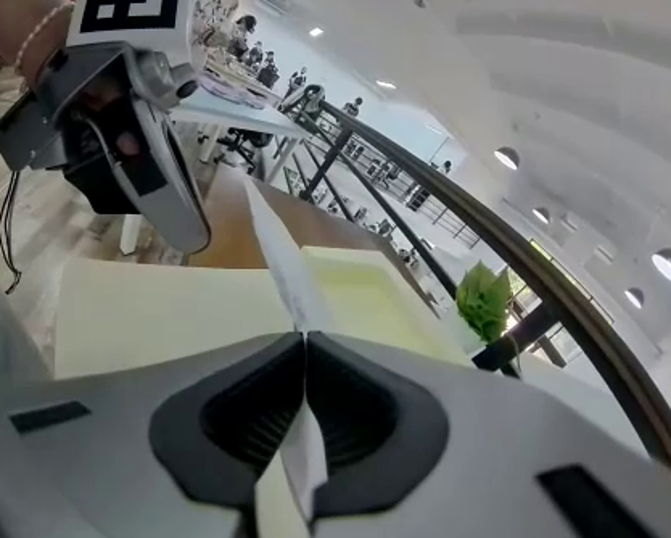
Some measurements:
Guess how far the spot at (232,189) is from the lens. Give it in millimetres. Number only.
445
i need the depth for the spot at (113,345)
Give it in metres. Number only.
0.155
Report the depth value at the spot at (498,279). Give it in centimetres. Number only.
42.9
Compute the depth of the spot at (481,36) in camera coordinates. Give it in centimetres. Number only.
238.5
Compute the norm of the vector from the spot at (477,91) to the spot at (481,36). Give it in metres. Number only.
1.101
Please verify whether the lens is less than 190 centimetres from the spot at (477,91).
no
